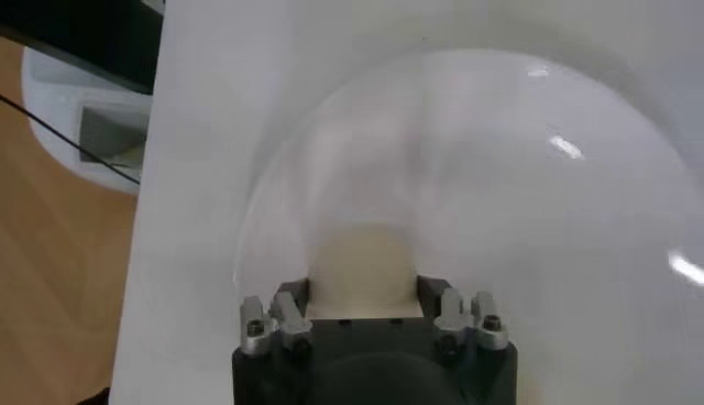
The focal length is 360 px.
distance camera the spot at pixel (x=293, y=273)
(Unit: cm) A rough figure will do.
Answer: The camera is 25cm from the spot at pixel (x=293, y=273).
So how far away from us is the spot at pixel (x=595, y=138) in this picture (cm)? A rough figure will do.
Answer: Depth: 25cm.
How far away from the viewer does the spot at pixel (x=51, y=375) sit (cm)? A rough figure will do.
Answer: Around 103cm.
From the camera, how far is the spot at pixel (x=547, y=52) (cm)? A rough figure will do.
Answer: I'd say 27cm.
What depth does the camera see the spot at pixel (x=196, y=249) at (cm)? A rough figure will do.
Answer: Looks like 27cm.
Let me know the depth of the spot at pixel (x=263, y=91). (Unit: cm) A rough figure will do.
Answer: That's 27cm.
